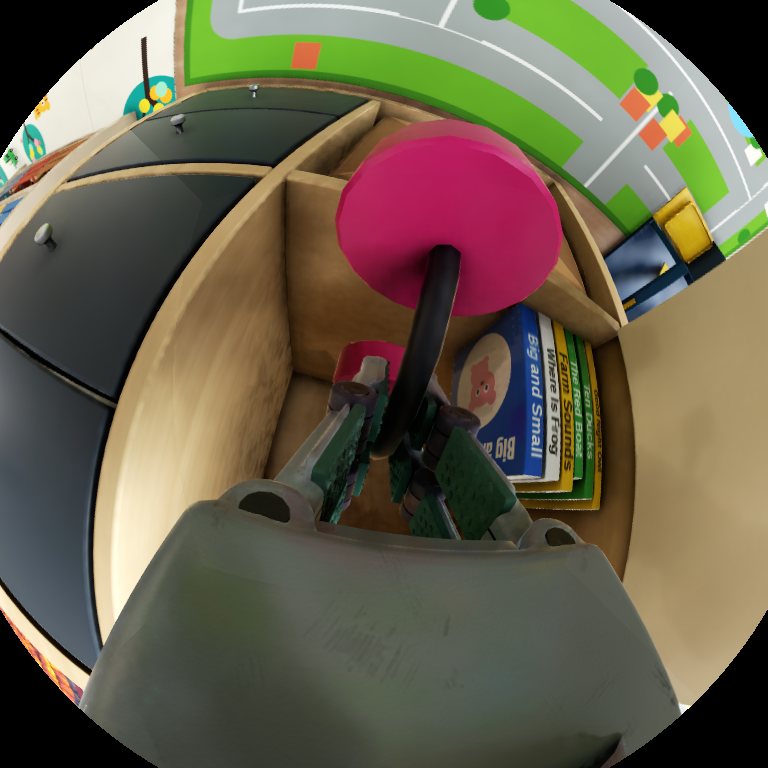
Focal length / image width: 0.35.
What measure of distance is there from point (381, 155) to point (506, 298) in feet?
0.23

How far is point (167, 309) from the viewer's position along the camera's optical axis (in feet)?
0.31

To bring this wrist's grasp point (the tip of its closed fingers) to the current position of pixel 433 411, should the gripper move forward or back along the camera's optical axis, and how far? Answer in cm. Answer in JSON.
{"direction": "back", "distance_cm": 3.4}

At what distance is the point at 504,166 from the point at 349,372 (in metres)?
0.17

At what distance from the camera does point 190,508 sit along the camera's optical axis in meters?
0.03

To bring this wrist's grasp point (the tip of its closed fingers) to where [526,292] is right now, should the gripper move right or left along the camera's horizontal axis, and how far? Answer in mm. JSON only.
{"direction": "right", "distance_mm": 53}

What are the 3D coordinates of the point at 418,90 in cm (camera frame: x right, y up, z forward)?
(5.9, 50.0, 25.5)

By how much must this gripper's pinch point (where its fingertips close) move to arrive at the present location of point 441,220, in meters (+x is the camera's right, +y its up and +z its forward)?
(0.015, 0.068, -0.057)

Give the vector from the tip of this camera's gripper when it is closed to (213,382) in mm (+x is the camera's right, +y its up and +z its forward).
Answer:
(-115, 19, 25)

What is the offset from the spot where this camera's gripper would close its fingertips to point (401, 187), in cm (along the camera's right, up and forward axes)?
(0.3, 7.4, -6.6)

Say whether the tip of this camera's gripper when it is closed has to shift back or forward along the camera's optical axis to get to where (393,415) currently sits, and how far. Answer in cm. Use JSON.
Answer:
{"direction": "back", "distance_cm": 3.1}

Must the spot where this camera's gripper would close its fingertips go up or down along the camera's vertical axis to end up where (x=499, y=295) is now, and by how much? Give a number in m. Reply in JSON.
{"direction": "up", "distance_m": 0.053}

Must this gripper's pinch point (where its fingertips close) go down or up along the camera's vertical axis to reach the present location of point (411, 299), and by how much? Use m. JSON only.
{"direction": "up", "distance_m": 0.054}

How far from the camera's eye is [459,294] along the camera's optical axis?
101 mm

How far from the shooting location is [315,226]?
0.18 m

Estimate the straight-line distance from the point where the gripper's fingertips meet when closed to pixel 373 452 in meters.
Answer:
0.02

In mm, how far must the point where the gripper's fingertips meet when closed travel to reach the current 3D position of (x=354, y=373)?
79

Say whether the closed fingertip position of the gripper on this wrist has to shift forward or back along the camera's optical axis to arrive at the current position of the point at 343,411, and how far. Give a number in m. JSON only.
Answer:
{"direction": "back", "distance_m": 0.054}

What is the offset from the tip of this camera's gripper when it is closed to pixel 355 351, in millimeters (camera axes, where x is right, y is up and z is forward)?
(-24, 43, 78)

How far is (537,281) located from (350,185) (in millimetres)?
72
